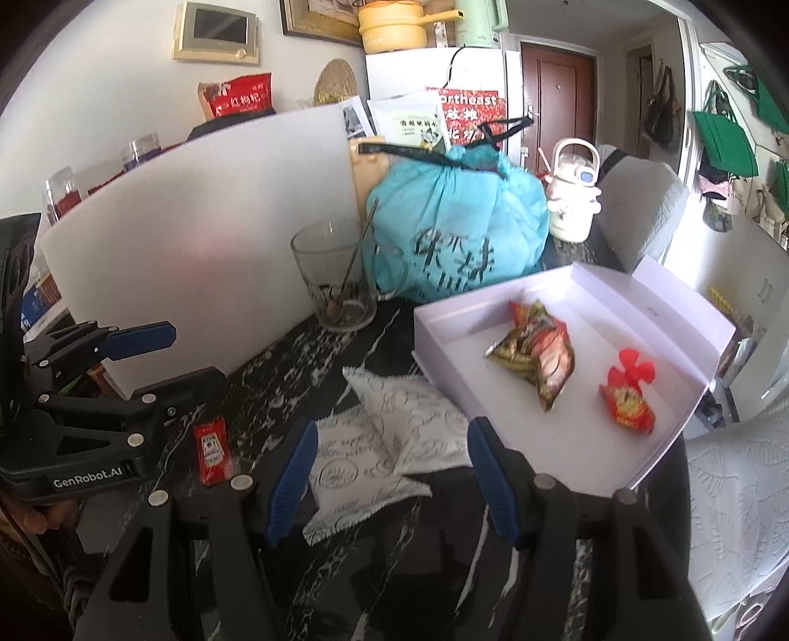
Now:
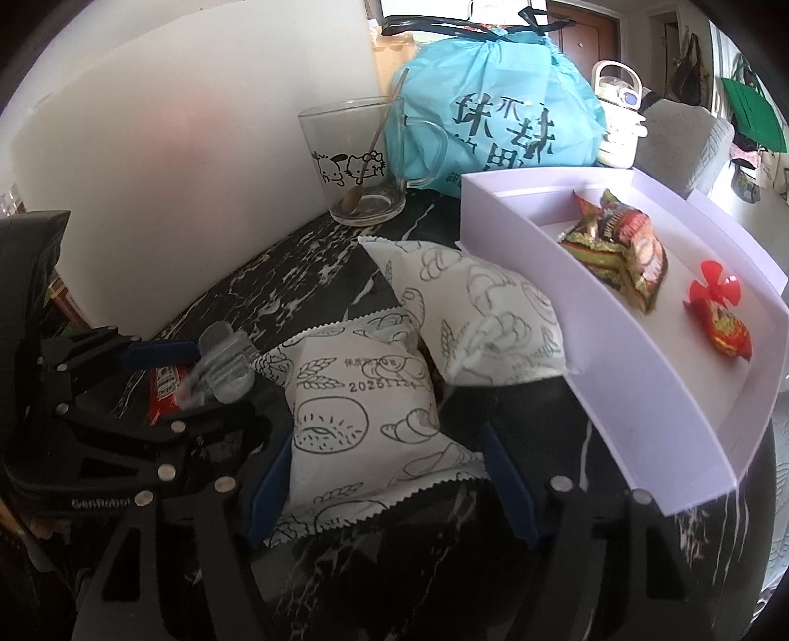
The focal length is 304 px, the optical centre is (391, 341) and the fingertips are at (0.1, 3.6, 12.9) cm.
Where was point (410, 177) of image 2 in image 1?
[380, 288]
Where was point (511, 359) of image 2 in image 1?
[433, 461]
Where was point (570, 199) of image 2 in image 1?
[507, 307]
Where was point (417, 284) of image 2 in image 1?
[380, 413]
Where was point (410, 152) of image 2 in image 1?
[380, 264]
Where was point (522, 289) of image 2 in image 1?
[444, 417]
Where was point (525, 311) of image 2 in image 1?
[443, 434]
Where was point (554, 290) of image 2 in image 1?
[468, 407]
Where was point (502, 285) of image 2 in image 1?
[429, 420]
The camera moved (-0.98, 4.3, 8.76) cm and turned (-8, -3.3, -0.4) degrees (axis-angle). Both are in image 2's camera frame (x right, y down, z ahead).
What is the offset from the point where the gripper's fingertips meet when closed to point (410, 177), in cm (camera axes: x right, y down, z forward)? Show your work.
In image 1: (380, 288)
Lens distortion: too large to triangulate
Depth by eye ≈ 26.1 cm
Right of the camera ≈ 1.8 cm
Down from the camera ≈ -15.8 cm
From the fingertips = (right, down, depth) - fingertips = (1.8, -15.8, 26.1) - (0.1, 3.6, 12.9) = (1.7, -19.4, 13.2) cm
Would closing now pinch that exact spot? no
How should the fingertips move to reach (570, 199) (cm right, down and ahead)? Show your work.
In image 1: (507, 307)
Lens distortion: too large to triangulate
Depth by eye ≈ 20.7 cm
Right of the camera ≈ 15.4 cm
Down from the camera ≈ -12.2 cm
From the fingertips = (right, down, depth) - fingertips = (15.4, -12.2, 20.7) - (0.1, 3.6, 12.9) = (15.3, -15.8, 7.8) cm
Would closing now pinch that exact spot? no
